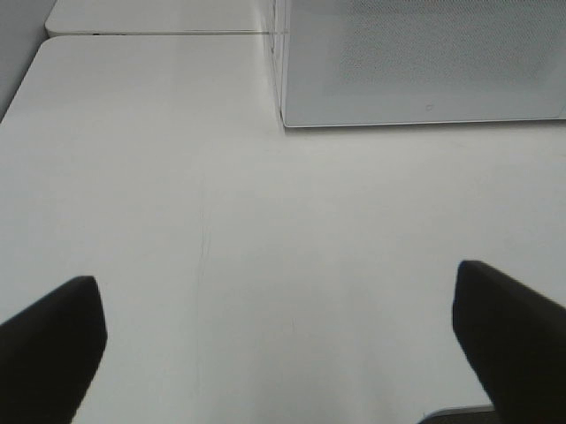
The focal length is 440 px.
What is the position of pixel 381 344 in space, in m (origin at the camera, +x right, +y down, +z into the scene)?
(0.083, 0.127, 0.365)

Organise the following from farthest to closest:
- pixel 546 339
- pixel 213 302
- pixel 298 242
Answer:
pixel 298 242, pixel 213 302, pixel 546 339

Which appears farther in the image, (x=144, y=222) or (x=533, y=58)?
(x=533, y=58)

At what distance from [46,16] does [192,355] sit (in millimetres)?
639

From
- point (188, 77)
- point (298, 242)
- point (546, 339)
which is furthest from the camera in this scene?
point (188, 77)

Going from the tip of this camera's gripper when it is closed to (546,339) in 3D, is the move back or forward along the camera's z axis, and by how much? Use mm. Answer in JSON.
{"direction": "back", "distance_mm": 36}

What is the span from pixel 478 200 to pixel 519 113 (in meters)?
0.153

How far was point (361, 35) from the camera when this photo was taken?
0.453m

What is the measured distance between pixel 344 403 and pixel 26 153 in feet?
1.437

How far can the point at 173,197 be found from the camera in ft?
1.544

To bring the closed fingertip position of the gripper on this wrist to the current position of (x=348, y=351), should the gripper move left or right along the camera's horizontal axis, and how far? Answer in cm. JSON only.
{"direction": "right", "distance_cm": 5.5}

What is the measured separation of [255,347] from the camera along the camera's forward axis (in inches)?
14.15

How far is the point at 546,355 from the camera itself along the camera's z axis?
0.085 metres

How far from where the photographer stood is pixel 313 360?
1.160ft

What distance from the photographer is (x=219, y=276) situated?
40.4 cm

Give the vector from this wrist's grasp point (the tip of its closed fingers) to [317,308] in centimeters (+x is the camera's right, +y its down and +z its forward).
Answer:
(3.2, 7.1, 26.5)

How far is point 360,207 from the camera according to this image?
18.48 inches

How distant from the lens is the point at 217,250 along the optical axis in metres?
0.425

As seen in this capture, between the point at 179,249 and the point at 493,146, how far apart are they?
39.1 cm

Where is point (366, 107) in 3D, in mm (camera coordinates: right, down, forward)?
(101, -102, 521)

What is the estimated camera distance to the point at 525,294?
9.8 centimetres

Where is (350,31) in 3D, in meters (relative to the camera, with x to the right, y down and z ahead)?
(0.071, -0.165, 0.449)

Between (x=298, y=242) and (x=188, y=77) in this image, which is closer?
(x=298, y=242)

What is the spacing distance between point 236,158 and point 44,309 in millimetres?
425

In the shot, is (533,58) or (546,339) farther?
(533,58)

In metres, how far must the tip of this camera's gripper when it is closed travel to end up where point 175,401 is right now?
0.255

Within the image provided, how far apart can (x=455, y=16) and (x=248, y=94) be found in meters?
0.276
